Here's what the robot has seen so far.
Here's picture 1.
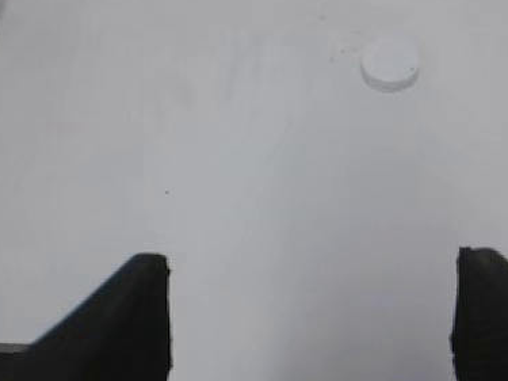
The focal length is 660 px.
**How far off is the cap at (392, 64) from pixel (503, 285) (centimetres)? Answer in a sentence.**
They're about 36.1 cm apart.

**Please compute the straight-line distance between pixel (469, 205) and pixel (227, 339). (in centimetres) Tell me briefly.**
Approximately 15.9 cm.

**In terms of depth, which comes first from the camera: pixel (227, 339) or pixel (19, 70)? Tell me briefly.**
Pixel (227, 339), it seems.

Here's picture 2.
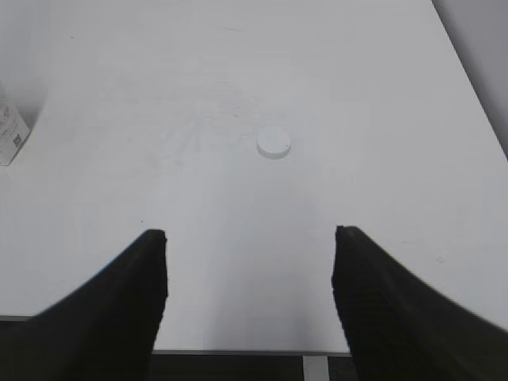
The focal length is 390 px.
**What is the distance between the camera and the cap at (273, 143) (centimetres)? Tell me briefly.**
Maybe 44.9 cm.

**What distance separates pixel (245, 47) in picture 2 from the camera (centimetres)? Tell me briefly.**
Approximately 56.2 cm.

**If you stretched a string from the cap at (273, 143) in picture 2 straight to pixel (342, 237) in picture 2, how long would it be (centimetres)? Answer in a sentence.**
It's about 34.4 cm.

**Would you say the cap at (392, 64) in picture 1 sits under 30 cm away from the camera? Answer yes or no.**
No.

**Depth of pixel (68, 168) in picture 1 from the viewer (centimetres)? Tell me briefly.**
Estimated at 42.0 cm.

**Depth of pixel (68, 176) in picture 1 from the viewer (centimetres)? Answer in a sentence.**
It's about 41.7 cm away.

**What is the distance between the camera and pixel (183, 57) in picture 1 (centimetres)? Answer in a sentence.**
It's about 46.2 cm away.

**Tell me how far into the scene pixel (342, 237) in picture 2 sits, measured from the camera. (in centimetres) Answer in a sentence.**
I'd estimate 11.0 cm.

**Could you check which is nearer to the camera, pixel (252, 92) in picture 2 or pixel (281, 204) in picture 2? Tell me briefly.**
Pixel (281, 204) in picture 2, it seems.

